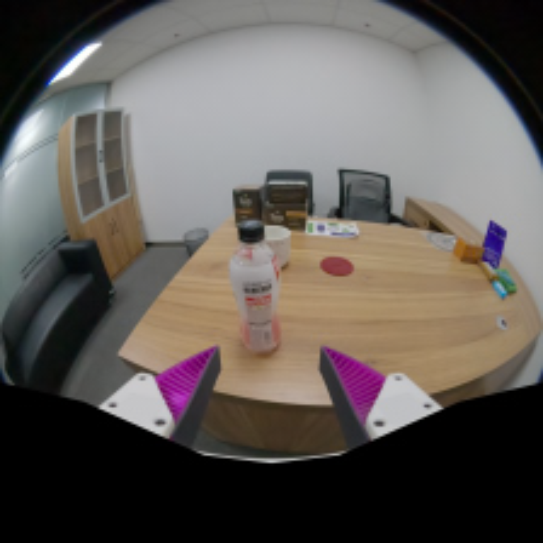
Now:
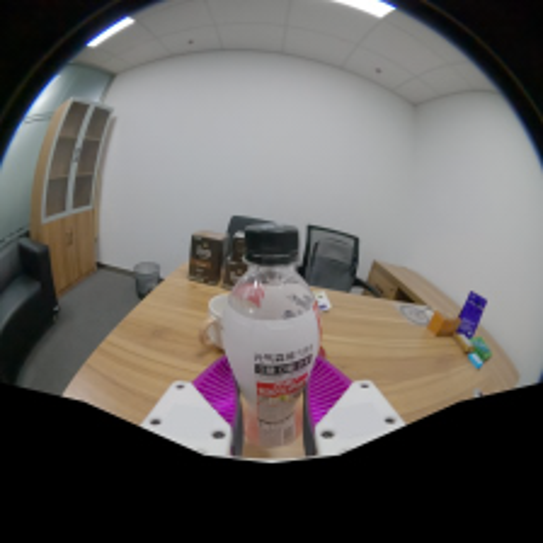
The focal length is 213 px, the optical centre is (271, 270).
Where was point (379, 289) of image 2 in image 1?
[414, 223]
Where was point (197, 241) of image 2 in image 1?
[238, 194]
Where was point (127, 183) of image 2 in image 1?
[159, 164]
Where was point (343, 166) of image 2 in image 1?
[361, 111]
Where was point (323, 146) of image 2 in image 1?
[338, 96]
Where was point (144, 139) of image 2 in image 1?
[164, 123]
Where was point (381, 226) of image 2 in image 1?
[410, 164]
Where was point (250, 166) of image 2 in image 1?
[274, 124]
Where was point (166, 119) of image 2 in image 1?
[180, 102]
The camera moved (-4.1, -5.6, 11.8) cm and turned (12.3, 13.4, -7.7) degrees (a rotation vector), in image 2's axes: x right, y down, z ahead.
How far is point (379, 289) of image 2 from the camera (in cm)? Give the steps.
Same point in image 1: (414, 223)
Lens distortion: too large to triangulate
Depth by eye ≈ 140.0 cm
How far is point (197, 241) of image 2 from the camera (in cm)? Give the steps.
Same point in image 1: (238, 194)
Lens distortion: small
With the camera's turn undone = (238, 194) rotated by (-12.3, -13.4, 7.7) degrees = (195, 233)
Disparity in y = 233 − 241 = -8 px, too small to triangulate
Depth by eye ≈ 59.3 cm
